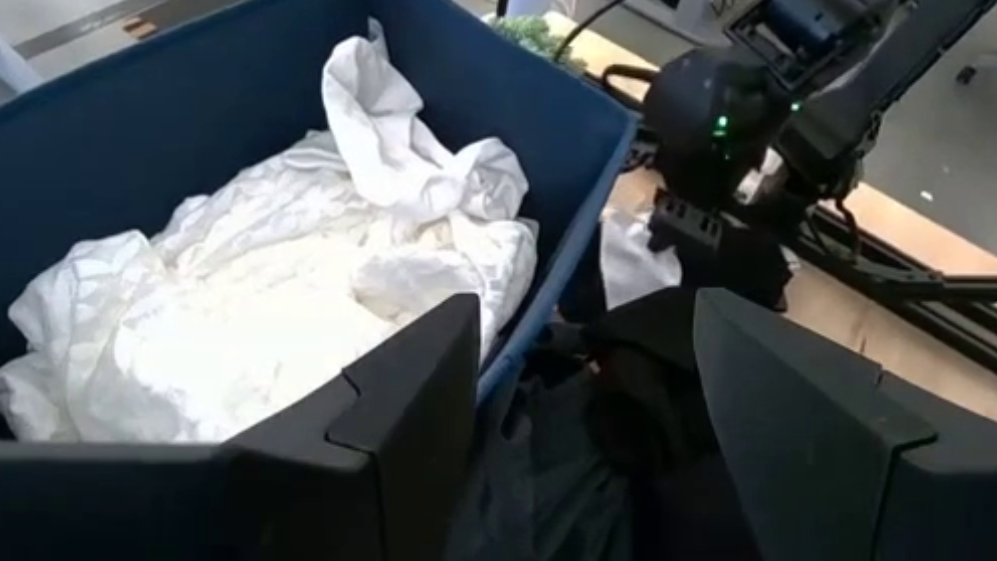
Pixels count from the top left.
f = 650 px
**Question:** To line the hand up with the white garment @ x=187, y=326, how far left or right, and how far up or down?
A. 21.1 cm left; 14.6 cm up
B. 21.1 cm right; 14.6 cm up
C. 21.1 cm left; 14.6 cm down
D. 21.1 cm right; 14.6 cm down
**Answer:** C

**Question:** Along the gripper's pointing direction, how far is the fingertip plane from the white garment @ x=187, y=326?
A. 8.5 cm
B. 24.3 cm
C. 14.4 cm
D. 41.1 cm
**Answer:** B

